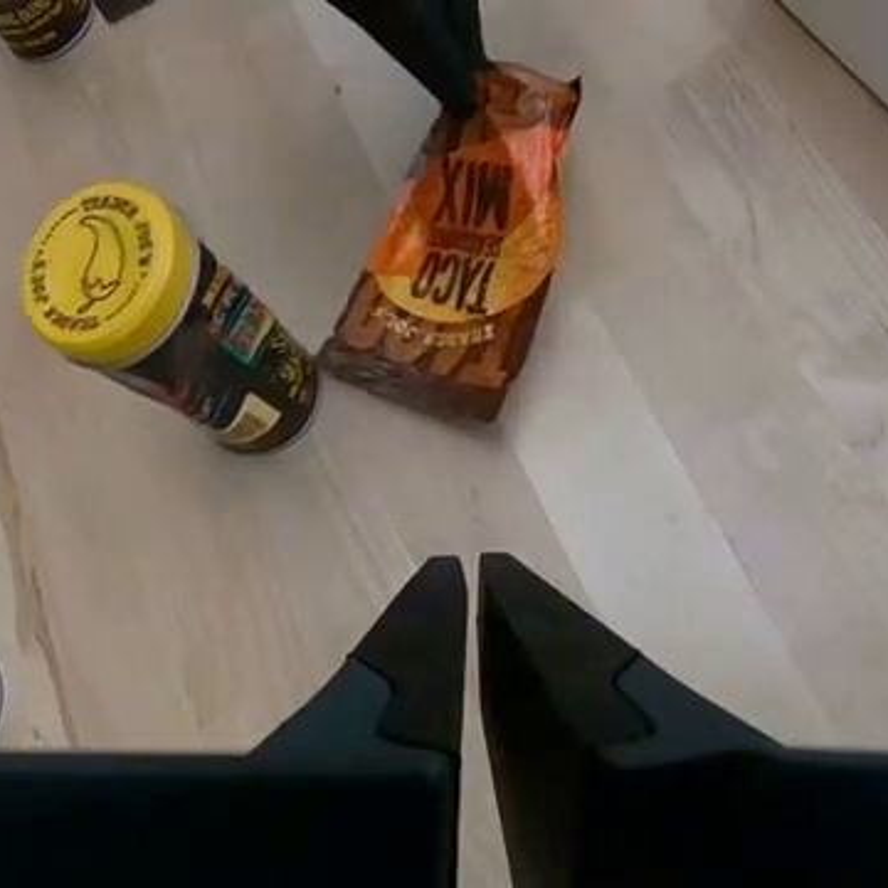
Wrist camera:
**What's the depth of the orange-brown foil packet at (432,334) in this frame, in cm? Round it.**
28

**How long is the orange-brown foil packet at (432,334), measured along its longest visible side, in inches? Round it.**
5

